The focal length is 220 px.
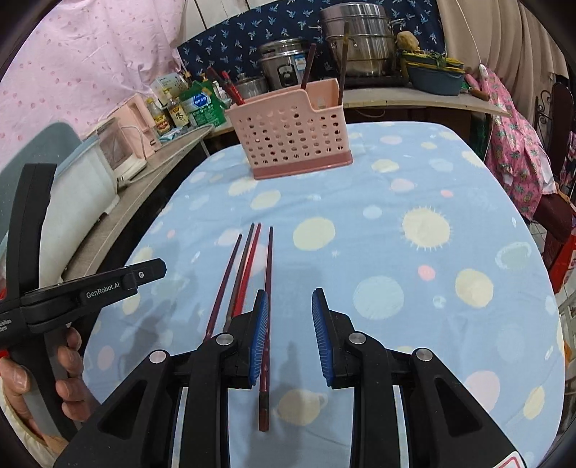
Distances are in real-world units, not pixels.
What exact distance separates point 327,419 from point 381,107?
28.49 inches

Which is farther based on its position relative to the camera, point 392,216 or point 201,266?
point 201,266

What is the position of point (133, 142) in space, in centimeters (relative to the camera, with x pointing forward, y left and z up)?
(56.8, 53.3, 34.0)

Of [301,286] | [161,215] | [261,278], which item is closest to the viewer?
[301,286]

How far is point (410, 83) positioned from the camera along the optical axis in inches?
24.07

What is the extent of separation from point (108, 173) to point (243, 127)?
36.2 centimetres

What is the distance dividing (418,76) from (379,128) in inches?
15.95

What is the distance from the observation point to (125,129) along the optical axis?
1.721 ft

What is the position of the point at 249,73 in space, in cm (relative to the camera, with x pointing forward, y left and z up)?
(98.3, 22.5, 94.7)

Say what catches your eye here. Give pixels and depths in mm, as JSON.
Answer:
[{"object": "pink perforated holder", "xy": [298, 136], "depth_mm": 331}, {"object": "blue basin", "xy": [436, 79], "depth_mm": 467}]

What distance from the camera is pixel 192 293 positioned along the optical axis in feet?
0.858

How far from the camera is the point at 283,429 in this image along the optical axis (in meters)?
0.136

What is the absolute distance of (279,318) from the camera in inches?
8.27

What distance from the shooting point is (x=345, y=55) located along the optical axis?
228mm

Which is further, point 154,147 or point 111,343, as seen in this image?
point 154,147

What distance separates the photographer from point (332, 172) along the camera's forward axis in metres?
0.350

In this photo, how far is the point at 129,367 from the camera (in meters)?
0.203

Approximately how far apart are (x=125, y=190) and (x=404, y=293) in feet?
2.172
